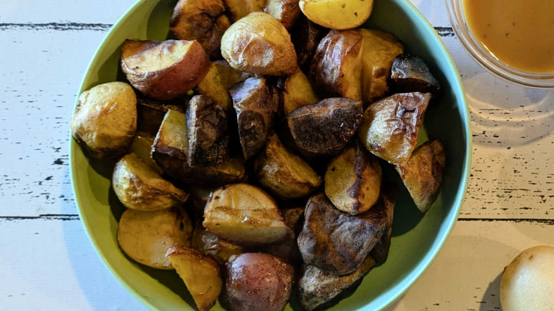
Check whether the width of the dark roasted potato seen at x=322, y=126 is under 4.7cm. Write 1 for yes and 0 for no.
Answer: 1
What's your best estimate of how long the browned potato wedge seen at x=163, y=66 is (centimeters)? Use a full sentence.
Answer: The object referred to as the browned potato wedge seen at x=163, y=66 is roughly 4.5cm long.
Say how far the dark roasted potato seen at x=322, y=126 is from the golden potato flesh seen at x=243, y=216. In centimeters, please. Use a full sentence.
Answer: The estimated distance from the golden potato flesh seen at x=243, y=216 to the dark roasted potato seen at x=322, y=126 is 6.2cm.
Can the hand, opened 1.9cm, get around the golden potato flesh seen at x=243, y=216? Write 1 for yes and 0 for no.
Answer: 0
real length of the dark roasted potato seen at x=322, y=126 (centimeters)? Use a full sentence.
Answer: The physical length of the dark roasted potato seen at x=322, y=126 comes to roughly 4.2cm.
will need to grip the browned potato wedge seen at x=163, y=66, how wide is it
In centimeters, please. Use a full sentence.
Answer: The real-world width of the browned potato wedge seen at x=163, y=66 is close to 3.1cm.
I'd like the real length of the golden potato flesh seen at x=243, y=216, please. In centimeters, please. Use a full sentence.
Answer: Based on the photo, the length of the golden potato flesh seen at x=243, y=216 is estimated at 4.4cm.
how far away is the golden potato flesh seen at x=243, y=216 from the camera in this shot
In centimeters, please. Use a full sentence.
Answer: The golden potato flesh seen at x=243, y=216 sits 35.9cm from the camera.
